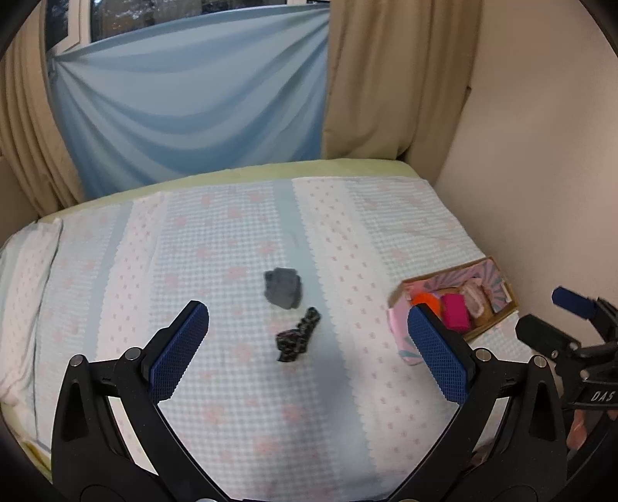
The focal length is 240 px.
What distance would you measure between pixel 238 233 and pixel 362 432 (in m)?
0.567

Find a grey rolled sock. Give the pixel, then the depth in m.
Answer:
(283, 292), 0.450 m

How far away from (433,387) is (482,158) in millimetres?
830

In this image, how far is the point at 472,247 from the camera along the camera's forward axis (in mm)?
669

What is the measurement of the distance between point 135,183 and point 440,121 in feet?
4.461

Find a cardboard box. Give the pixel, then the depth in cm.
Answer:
(498, 315), 46.1 cm

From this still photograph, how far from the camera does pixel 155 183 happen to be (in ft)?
2.972

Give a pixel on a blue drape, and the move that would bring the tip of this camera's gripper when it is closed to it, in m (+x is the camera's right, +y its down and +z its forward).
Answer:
(193, 108), offset (-0.452, -0.570, 0.619)

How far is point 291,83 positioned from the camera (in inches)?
30.82

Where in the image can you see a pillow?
(23,294)

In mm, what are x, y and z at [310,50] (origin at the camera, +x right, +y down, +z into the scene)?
(9, -744, 692)

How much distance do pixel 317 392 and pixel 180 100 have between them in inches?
40.76

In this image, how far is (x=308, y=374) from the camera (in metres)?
0.411

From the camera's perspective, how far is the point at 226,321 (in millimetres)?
469

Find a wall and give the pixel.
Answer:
(541, 155)

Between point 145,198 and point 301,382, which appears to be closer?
point 301,382

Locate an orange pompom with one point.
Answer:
[424,300]

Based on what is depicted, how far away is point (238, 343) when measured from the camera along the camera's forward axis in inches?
17.32

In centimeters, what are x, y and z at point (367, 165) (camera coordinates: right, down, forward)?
(25.0, -33.4, 94.2)

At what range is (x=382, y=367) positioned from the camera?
0.425 meters

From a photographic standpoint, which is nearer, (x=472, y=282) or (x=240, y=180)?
(x=472, y=282)

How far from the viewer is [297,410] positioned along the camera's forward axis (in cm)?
35.9

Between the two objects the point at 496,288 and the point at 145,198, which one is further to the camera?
the point at 145,198
